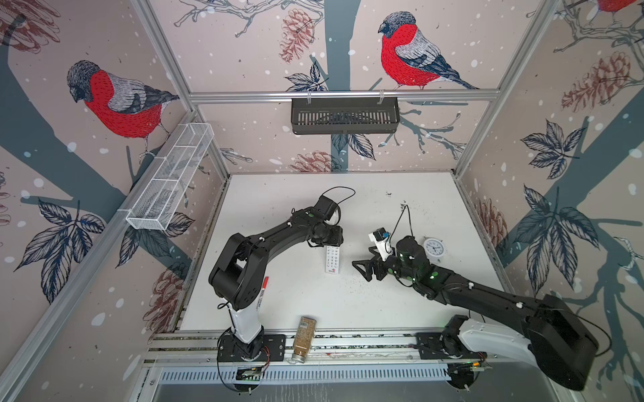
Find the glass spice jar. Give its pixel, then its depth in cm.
(304, 336), 72.8 cm
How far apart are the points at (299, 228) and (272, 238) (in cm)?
9.1
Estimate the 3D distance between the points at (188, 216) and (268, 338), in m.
0.571
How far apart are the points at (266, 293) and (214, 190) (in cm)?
63.0
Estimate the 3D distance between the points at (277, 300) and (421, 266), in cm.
50.8
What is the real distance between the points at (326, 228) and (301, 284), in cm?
25.6
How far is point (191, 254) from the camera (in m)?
1.006
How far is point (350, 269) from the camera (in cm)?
91.7
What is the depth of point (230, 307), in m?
0.516
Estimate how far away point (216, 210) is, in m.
1.181
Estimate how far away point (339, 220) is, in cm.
78.3
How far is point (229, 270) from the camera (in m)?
0.495
